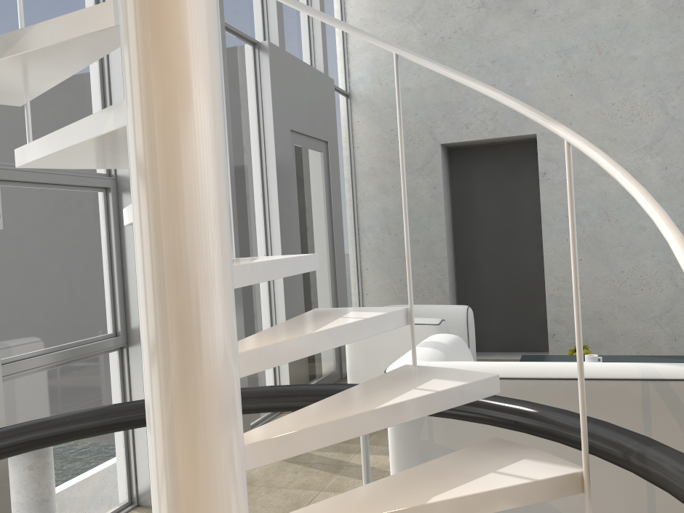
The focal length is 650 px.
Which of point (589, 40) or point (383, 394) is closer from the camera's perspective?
point (383, 394)

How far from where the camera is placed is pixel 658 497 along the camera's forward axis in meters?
2.32

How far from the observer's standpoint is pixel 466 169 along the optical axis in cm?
653

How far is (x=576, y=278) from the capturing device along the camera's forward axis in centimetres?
167

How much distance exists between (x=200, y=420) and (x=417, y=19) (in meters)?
5.73

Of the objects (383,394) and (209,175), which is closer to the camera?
(209,175)

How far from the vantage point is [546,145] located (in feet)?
19.4

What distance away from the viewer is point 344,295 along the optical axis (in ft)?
19.3

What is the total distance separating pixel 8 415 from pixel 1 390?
0.71 feet

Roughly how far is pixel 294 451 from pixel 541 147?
5033 mm

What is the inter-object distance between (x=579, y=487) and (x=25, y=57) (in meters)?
1.78

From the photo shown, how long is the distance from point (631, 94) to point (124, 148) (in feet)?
16.8

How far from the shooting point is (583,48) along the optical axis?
5.77 m

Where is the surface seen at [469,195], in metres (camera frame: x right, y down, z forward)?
(1.30, -0.62, 6.53)

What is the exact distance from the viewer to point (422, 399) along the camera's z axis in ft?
5.89

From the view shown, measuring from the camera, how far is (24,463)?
261 centimetres

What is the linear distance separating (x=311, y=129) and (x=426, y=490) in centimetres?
406

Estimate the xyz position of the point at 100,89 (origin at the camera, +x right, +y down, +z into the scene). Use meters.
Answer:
(-1.17, -0.81, 3.12)

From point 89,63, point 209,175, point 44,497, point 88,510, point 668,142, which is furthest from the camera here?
point 668,142

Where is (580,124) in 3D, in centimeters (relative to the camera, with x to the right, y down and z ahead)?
(216, -119, 581)

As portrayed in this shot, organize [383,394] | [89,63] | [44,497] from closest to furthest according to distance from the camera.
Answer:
[89,63] → [383,394] → [44,497]

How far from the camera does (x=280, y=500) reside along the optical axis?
3137 mm
